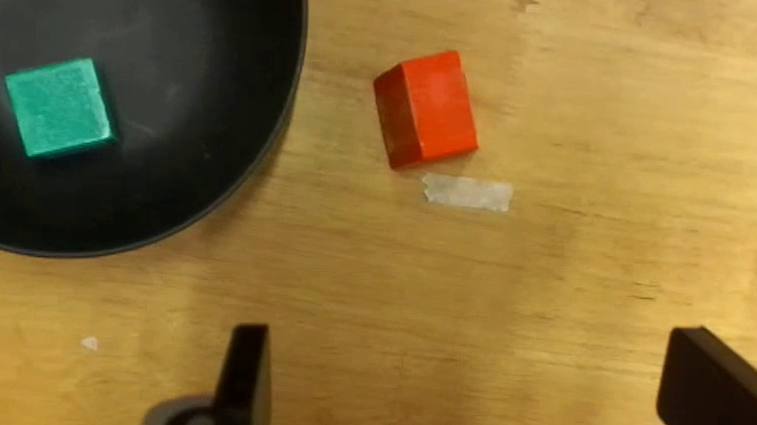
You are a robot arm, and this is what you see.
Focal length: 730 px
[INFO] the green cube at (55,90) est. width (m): 0.036
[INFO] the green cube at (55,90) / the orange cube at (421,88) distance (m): 0.151
